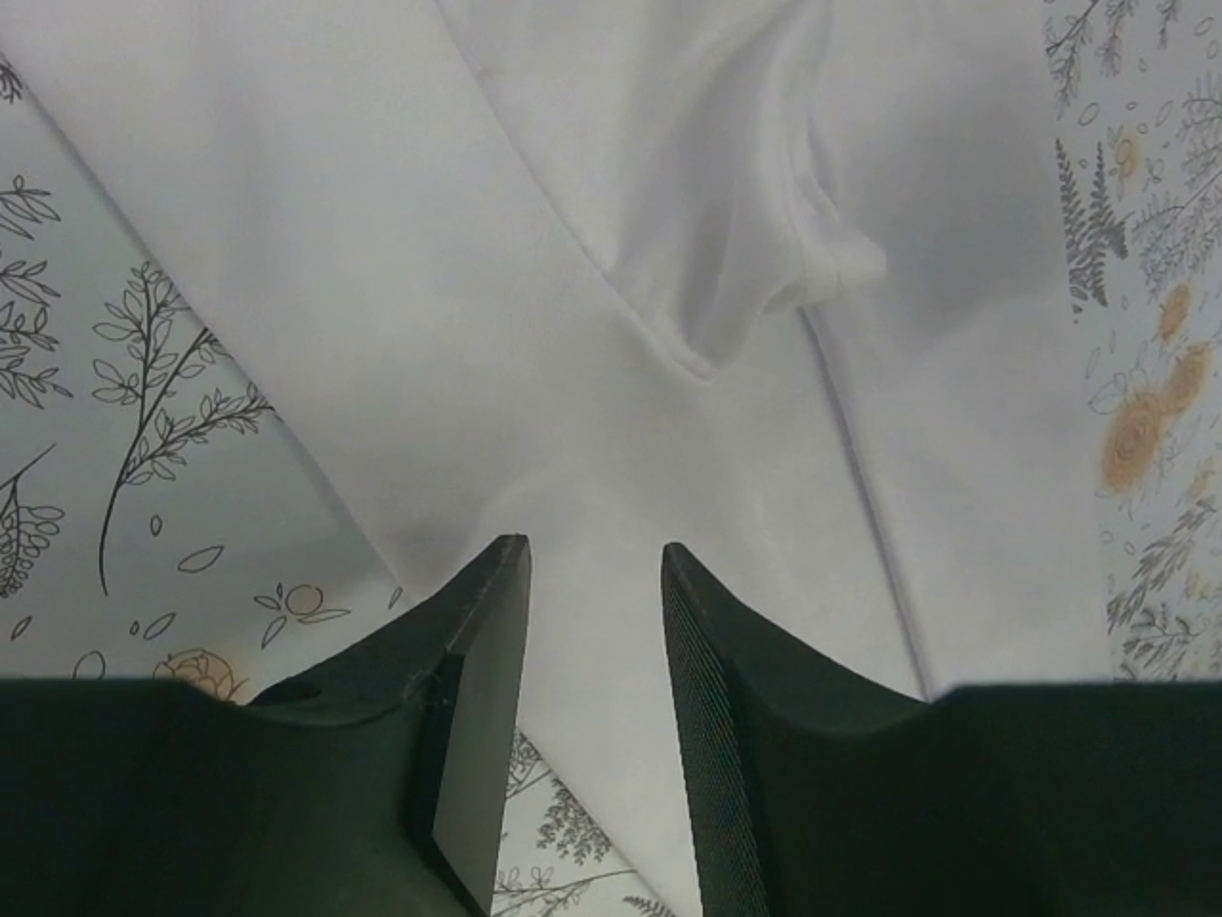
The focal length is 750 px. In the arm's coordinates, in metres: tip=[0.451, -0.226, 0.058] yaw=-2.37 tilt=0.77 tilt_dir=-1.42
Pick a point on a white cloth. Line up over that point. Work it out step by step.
White cloth: pixel (478, 230)
Spot straight below the gripper: (509, 499)
Error right in the picture ≈ -0.006 m
Error up in the picture ≈ 0.063 m
Picture right, in the arm's axes = (cos(yaw), sin(yaw)) = (cos(-2.37), sin(-2.37)) = (-0.717, -0.697)
Picture up, in the arm's axes = (-sin(yaw), cos(yaw)) = (0.697, -0.717)
Move = error right × picture right + error up × picture up = -0.006 × (-0.717, -0.697) + 0.063 × (0.697, -0.717) = (0.048, -0.041) m
New position = tip + move = (0.451, -0.226) + (0.048, -0.041) = (0.499, -0.267) m
Distance to move = √(0.048² + (-0.041)²) = 0.063 m
Lined up before the move (within 0.02 m)? 0.063 ≥ 0.02, so no
